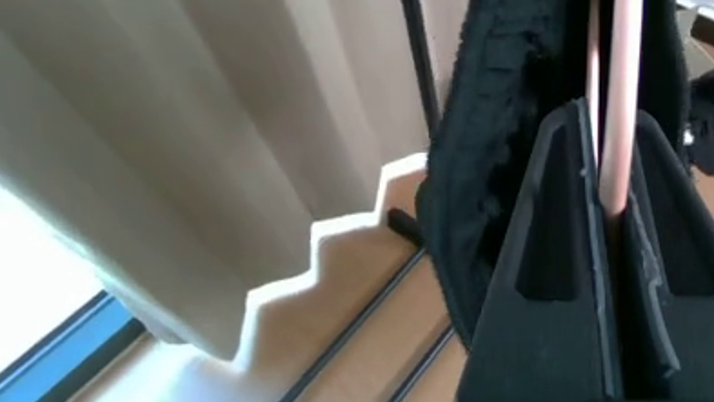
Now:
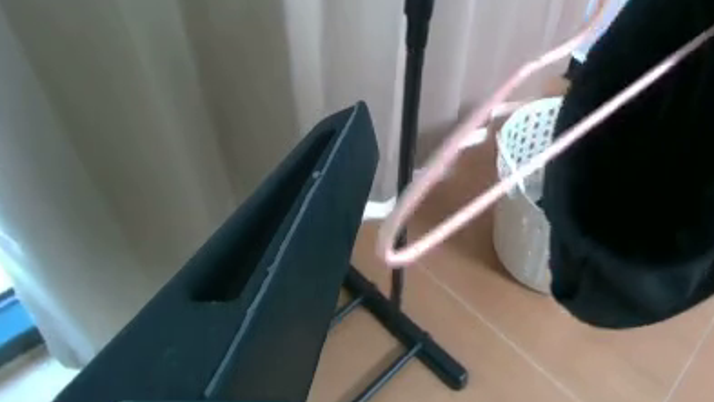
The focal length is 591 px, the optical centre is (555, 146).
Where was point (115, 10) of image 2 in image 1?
[104, 4]
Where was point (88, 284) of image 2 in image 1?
[161, 272]
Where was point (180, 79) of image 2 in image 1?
[191, 62]
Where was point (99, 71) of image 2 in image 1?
[108, 69]
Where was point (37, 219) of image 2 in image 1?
[95, 220]
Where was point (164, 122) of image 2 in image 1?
[188, 109]
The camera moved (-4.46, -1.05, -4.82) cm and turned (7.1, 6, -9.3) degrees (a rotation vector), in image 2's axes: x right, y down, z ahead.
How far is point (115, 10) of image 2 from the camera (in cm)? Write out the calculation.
In image 1: (104, 4)
Lens distortion: too large to triangulate
Depth ~ 68.0 cm
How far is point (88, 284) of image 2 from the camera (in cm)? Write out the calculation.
In image 1: (161, 272)
Lens distortion: too large to triangulate
Depth ~ 86.1 cm
